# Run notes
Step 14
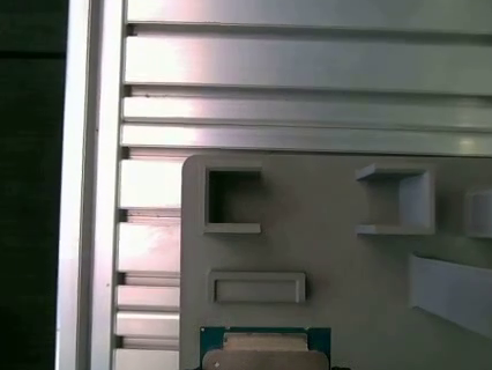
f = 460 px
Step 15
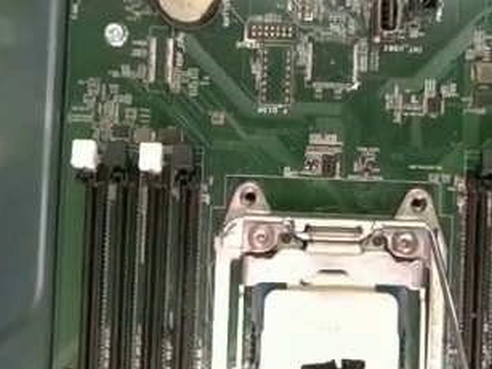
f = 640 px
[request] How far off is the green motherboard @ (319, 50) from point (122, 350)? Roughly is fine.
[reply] about 118 millimeters
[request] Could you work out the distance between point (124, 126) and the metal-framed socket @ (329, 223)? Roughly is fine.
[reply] about 74 millimeters
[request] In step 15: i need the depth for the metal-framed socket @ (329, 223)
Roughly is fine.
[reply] about 205 millimeters
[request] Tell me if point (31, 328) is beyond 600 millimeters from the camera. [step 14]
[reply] yep
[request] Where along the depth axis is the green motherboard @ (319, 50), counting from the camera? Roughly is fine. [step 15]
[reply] about 208 millimeters
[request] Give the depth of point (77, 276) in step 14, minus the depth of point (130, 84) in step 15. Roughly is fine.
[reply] 72 millimeters
